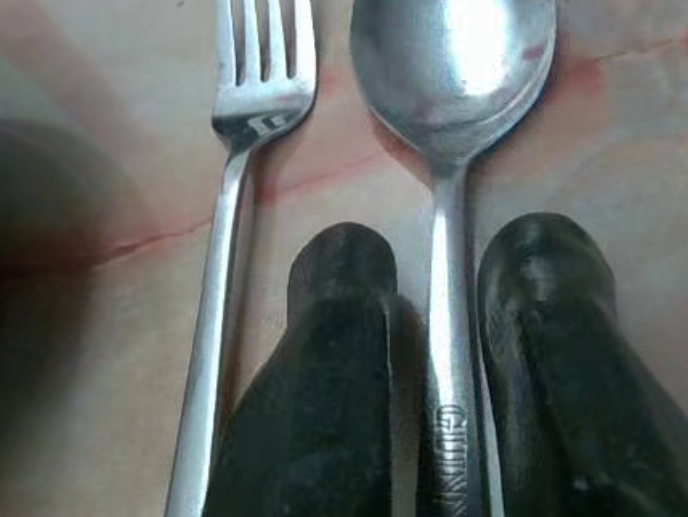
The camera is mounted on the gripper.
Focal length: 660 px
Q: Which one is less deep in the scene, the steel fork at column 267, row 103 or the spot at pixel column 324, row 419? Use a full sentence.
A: Of the steel fork at column 267, row 103 and the spot at pixel column 324, row 419, the camera is closer to the spot at pixel column 324, row 419.
